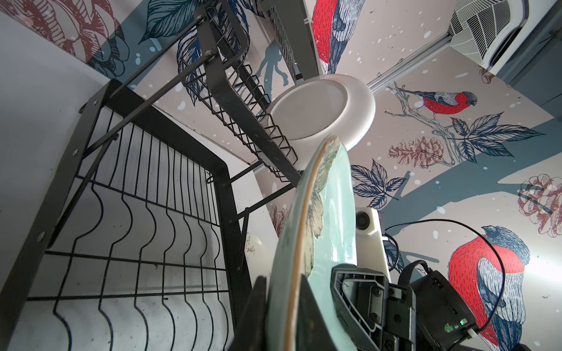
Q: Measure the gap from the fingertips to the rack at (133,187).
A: approx 12 in
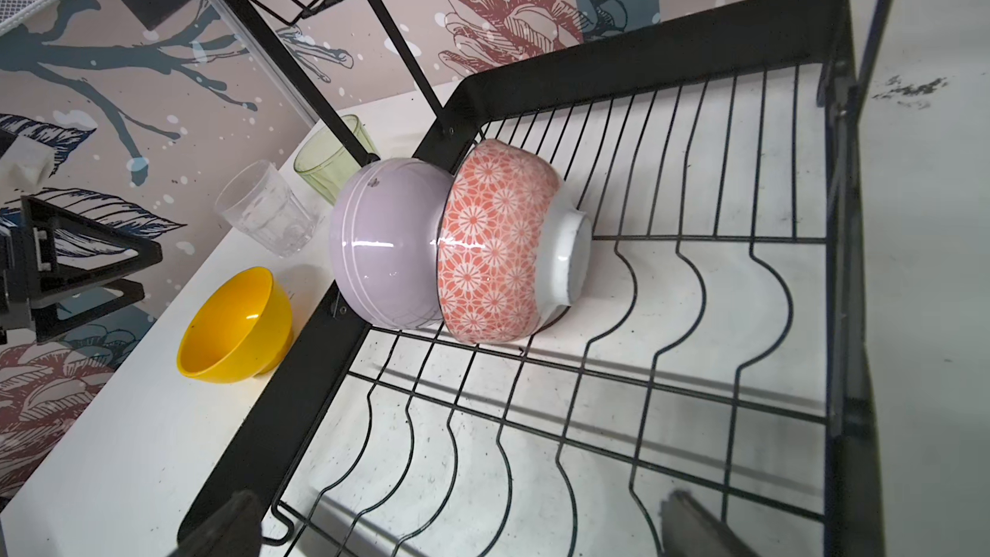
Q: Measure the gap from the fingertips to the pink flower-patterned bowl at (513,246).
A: approx 5 in
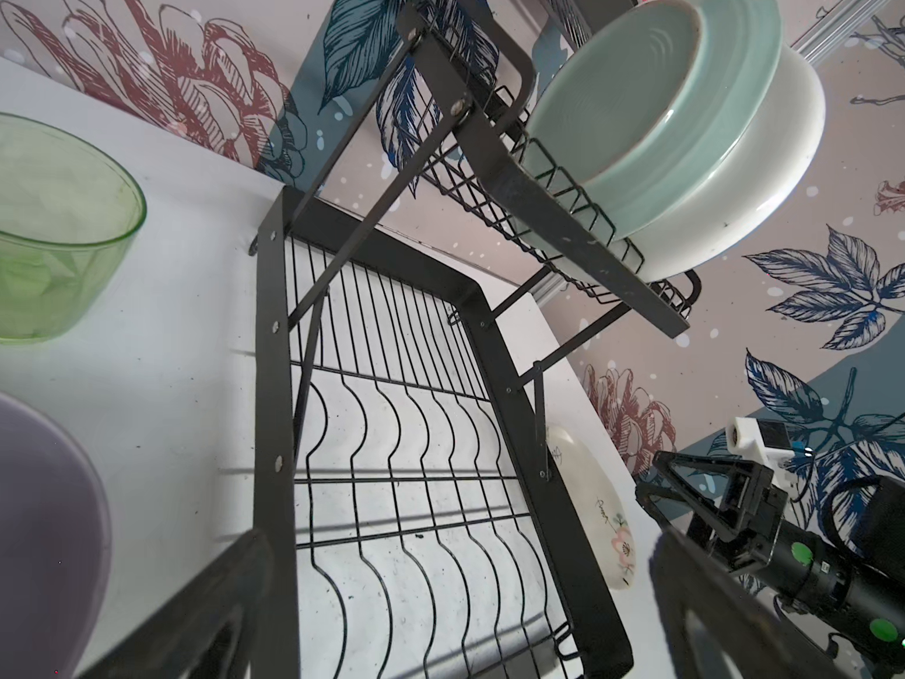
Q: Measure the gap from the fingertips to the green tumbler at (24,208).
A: approx 12 in
